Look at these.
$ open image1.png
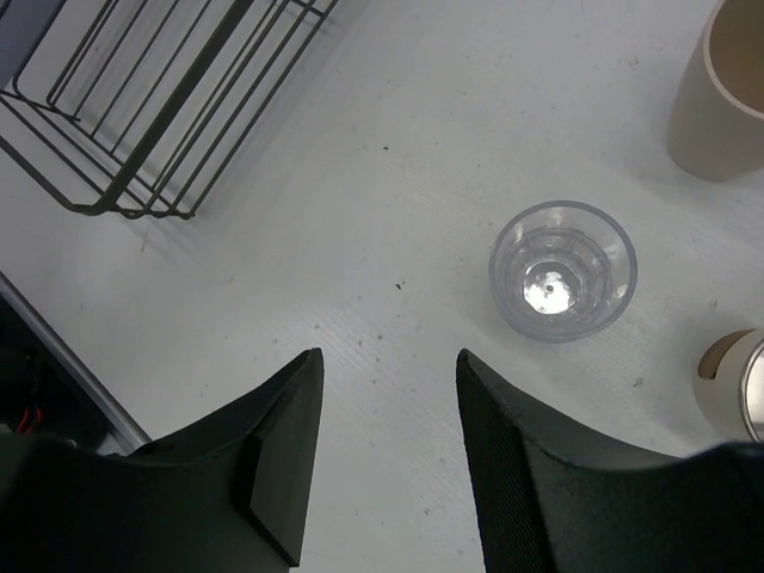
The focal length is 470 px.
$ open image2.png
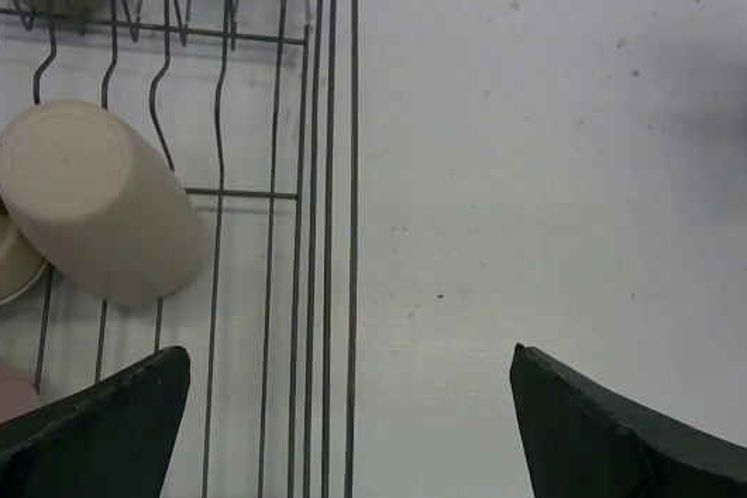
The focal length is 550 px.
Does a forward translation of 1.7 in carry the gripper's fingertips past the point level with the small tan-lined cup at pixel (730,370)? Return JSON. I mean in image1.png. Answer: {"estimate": true}
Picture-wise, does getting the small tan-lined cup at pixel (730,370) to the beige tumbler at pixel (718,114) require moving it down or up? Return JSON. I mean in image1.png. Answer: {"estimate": "up"}
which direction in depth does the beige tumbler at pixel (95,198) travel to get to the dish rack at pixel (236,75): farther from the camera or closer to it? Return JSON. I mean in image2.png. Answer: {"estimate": "farther"}
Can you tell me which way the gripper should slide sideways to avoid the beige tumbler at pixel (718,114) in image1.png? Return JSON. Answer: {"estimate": "left"}
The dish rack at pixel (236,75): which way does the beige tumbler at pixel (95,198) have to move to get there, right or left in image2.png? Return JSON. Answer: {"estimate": "right"}
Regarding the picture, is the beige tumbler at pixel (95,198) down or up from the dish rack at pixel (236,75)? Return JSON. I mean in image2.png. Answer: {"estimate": "down"}
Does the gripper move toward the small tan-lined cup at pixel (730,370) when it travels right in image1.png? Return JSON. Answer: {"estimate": true}
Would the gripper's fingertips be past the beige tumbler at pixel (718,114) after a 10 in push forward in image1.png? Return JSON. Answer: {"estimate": true}
